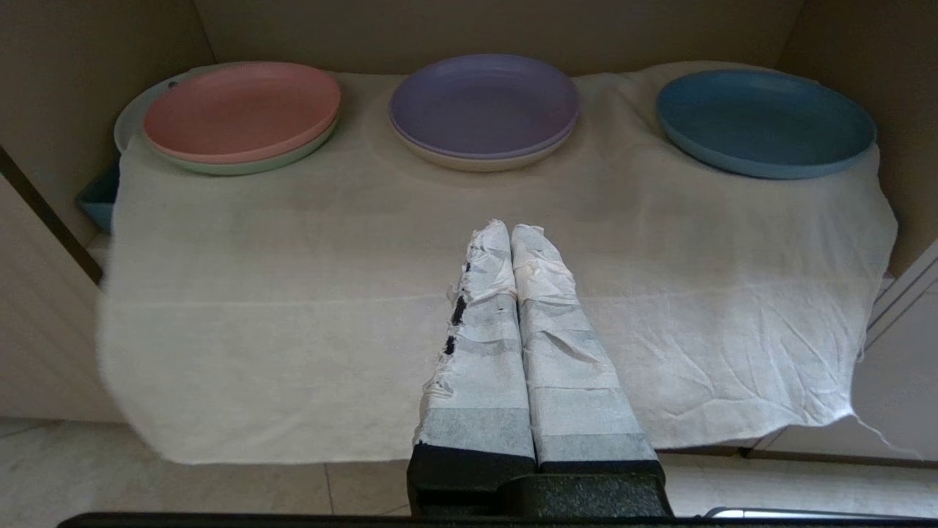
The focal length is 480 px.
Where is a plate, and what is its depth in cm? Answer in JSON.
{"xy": [766, 121], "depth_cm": 49.3}
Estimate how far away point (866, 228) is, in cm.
41.0
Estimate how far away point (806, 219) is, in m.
0.406
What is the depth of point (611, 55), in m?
0.618
